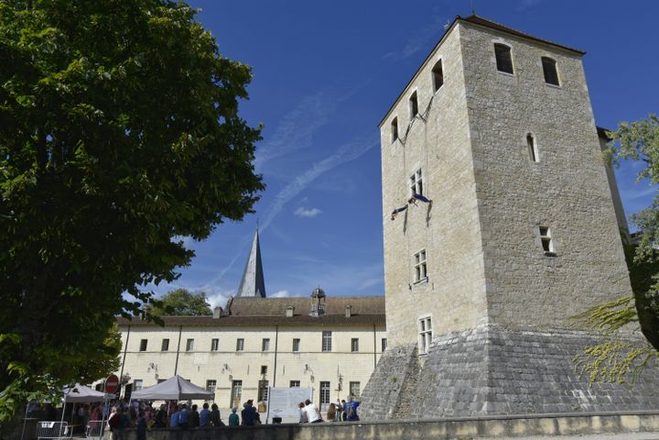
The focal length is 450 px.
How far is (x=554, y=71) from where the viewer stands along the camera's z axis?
57.4ft

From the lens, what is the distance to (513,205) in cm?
1388

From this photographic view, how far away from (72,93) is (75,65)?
0.39 meters

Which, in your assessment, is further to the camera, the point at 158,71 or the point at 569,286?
the point at 569,286

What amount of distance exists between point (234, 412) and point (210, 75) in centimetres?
1042

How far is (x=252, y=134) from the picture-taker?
354 inches

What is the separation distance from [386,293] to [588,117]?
10419mm

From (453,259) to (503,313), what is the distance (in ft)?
8.32

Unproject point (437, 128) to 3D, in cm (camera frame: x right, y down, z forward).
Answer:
(402, -338, 1667)

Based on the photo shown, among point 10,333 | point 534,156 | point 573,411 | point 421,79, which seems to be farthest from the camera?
point 421,79

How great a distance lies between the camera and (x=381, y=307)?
3978 cm

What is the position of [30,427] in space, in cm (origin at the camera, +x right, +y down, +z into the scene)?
(-927, 643, 1395)

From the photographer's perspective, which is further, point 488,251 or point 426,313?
point 426,313

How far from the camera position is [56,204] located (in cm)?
630

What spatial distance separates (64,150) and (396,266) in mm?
13995

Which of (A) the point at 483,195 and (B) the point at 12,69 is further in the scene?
(A) the point at 483,195

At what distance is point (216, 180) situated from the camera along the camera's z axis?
7570mm

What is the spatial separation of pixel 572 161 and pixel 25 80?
1564 cm

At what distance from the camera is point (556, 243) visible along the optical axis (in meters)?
13.9

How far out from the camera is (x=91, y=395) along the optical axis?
16922 mm

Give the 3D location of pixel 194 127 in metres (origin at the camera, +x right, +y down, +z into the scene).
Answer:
(-2.31, -1.57, 7.68)

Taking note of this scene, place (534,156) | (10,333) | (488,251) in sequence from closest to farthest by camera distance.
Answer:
1. (10,333)
2. (488,251)
3. (534,156)

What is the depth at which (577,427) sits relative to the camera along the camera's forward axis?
9.70 metres
